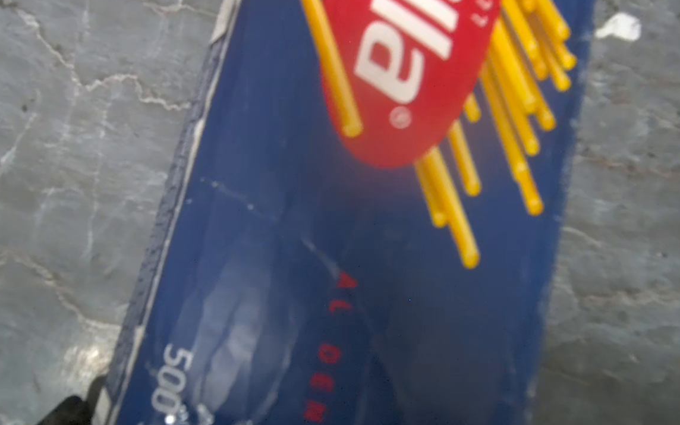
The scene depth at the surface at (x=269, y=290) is 7 centimetres.
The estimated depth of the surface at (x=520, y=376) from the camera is 8 centimetres.
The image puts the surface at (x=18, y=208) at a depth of 9 centimetres.
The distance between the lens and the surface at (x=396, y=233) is 7 centimetres.
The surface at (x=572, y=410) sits 11 centimetres from the camera.
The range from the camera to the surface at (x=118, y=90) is 10 centimetres.
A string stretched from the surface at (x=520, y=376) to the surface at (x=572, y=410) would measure 5 centimetres.
